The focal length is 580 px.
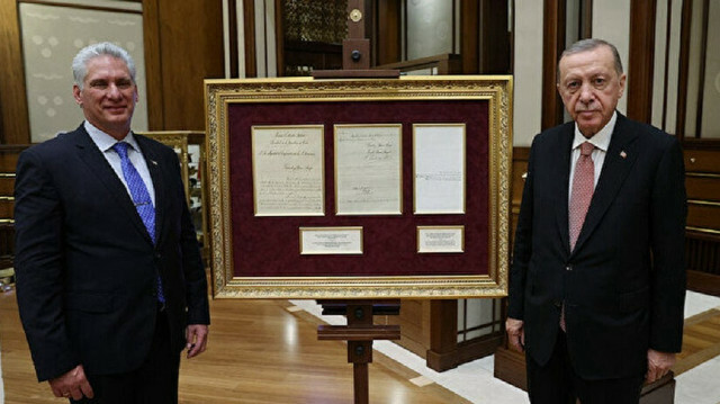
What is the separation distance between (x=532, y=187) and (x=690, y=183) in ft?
13.8

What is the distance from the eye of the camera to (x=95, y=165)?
1.46 meters

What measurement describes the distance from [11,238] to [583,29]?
5.31 m

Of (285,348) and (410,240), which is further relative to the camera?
(285,348)

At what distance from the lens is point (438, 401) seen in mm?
2943

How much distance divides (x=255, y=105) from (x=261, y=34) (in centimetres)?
425

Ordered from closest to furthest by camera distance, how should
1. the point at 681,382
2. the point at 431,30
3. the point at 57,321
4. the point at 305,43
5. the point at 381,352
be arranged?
the point at 57,321
the point at 681,382
the point at 381,352
the point at 431,30
the point at 305,43

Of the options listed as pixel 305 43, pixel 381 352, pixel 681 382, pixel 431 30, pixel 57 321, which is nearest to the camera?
pixel 57 321

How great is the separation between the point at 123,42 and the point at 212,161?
4.98 meters

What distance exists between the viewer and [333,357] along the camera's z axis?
11.4 feet

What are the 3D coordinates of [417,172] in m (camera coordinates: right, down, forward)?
(0.15, -0.08, 1.50)

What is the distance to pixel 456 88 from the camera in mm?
1475

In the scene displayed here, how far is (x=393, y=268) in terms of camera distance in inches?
60.4

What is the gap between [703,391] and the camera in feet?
9.37

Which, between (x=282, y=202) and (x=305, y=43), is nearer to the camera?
(x=282, y=202)

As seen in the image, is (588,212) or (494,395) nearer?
(588,212)

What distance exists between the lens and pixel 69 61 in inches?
222

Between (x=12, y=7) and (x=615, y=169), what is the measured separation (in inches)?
227

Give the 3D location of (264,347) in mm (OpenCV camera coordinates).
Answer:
(-603, 921, 3680)

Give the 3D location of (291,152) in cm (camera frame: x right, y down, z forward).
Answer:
(-18, -13, 150)

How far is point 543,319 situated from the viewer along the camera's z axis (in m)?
1.52

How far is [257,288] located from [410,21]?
4.59 m

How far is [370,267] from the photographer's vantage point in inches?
60.4
